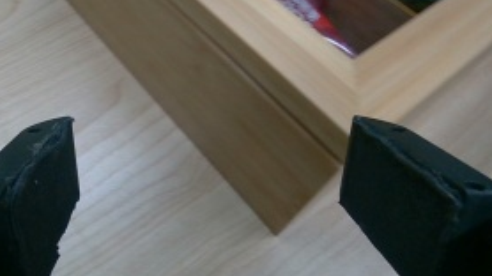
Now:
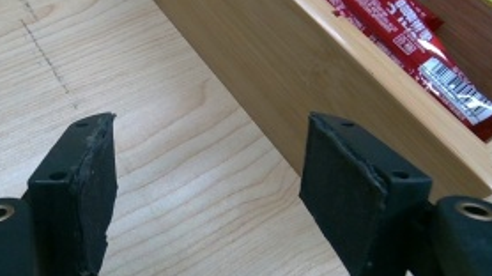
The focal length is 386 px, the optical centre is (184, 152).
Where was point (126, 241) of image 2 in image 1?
hidden
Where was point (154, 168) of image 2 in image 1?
hidden
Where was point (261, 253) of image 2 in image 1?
[172, 243]
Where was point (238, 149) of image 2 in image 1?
[151, 144]
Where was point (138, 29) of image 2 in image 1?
[55, 35]
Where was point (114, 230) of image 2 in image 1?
hidden
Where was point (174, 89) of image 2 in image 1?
[89, 91]
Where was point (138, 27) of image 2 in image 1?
[55, 33]
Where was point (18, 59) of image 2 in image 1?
out of view
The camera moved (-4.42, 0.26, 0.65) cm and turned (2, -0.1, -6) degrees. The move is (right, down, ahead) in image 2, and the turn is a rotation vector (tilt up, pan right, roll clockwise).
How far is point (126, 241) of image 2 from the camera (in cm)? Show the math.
In image 1: hidden, so can't triangulate
Depth by eye: about 16.8 cm
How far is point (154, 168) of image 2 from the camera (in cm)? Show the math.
In image 1: hidden, so can't triangulate
Depth by eye: about 18.7 cm
